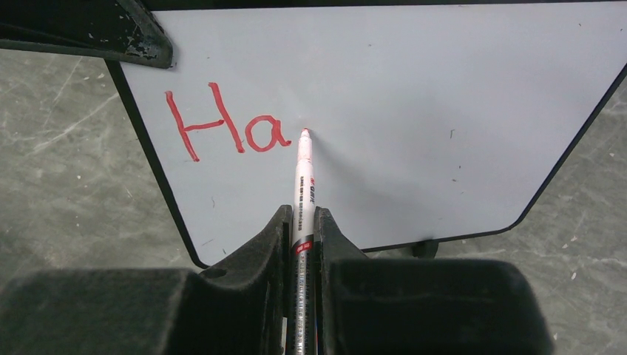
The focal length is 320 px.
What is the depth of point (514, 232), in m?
0.341
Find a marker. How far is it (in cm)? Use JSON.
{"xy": [301, 342], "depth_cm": 10.1}
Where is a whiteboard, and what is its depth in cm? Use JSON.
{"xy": [443, 95], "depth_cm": 19.3}
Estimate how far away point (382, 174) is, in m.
0.231
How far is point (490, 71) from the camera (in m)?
0.186
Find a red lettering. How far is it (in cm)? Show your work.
Location: (277, 136)
Edge pixels: (246, 137), (280, 129)
Size in the image = sqrt((280 - 246)**2 + (137 - 129)**2) = 35 px
True size ~ 2.1 cm
Distance from the camera = focal length * true size / size in the image = 320 * 2.1 / 35 = 19.2 cm
